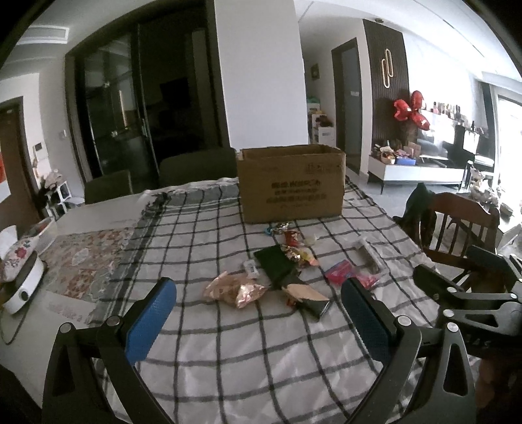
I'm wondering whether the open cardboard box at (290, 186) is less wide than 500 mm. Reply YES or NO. YES.
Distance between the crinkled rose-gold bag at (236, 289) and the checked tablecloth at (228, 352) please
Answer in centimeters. About 8.9 cm, straight-line.
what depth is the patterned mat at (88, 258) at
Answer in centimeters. 39.8 cm or so.
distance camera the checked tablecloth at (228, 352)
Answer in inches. Around 8.4 in.
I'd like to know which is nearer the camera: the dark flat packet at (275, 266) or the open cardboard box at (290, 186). The dark flat packet, it seems.
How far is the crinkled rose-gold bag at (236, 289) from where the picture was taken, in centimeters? Roughly 26.6 cm.
